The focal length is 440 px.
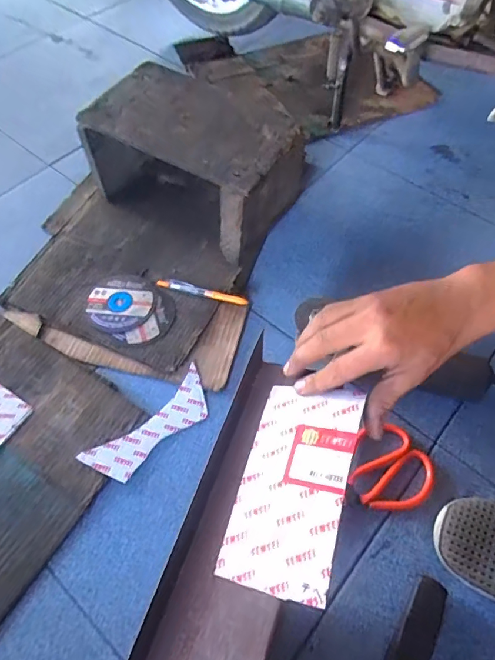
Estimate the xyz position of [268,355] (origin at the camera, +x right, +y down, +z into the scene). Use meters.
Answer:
(0.029, 0.035, 0.619)

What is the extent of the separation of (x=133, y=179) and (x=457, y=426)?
0.643m

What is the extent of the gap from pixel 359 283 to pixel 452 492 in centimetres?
32.3

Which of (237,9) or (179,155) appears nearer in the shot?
(179,155)

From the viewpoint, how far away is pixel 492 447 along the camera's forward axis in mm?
549

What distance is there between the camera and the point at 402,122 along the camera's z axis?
901mm

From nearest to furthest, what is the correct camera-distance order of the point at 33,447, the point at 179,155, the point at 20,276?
the point at 33,447 → the point at 179,155 → the point at 20,276

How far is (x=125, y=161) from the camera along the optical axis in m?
0.753

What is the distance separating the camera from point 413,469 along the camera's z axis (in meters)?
0.530

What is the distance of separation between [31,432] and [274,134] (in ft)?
1.673

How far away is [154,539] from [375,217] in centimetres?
59.8

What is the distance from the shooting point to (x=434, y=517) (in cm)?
50.0

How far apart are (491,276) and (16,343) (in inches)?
22.99

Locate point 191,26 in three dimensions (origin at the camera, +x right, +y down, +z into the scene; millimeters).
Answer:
(-140, -755, 1095)

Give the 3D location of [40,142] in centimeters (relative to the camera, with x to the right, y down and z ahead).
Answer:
(-41.1, -37.3, 87.5)

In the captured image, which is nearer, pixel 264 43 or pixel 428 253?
pixel 428 253

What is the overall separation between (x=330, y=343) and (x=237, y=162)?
0.342 metres

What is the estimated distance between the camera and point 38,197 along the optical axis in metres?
0.783

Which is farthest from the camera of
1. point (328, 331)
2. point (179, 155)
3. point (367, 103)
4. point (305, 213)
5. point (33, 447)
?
point (367, 103)

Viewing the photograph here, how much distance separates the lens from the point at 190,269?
0.690m

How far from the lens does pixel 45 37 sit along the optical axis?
1119 millimetres

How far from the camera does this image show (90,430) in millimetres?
549

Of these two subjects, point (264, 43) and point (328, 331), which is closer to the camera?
point (328, 331)
